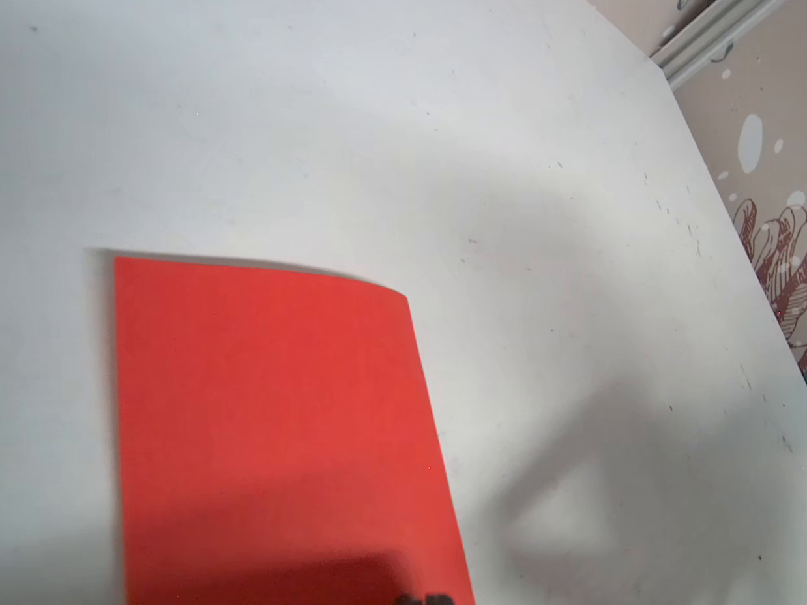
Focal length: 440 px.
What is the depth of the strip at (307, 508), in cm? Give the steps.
Actual size ≈ 7.5 cm
Endpoints: (121, 516), (452, 503)
Size in pixels = √((452 - 121)² + (516 - 503)²) = 331 px
Distance = focal length × actual size / size in pixels = 440 × 7.5 / 331 = 10.0 cm
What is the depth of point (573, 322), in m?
0.199
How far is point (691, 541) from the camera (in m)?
0.204
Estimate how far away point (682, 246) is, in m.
0.360
